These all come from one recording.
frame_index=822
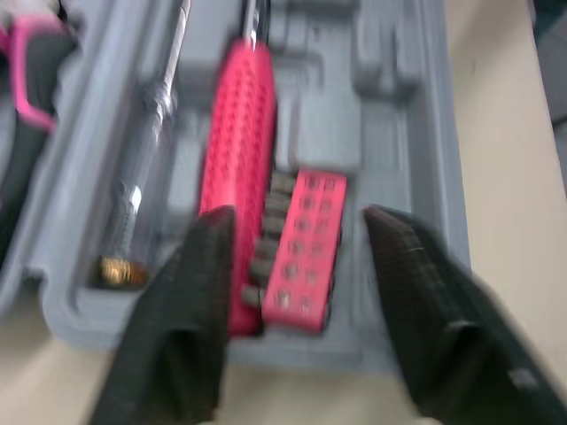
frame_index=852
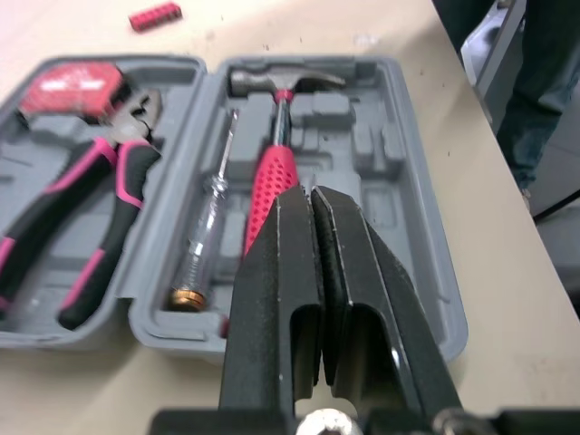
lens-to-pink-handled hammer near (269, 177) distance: 6.7in
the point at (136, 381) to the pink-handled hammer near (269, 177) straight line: 4.0in
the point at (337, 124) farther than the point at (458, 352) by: 3.7in
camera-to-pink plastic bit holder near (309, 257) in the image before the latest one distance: 3.9in
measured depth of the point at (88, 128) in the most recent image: 8.3in
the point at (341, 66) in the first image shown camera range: 5.4in
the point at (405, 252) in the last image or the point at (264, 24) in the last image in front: the point at (405, 252) in the last image
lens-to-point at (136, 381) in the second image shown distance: 5.2in
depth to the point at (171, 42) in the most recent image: 12.1in
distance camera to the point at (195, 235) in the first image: 3.6in
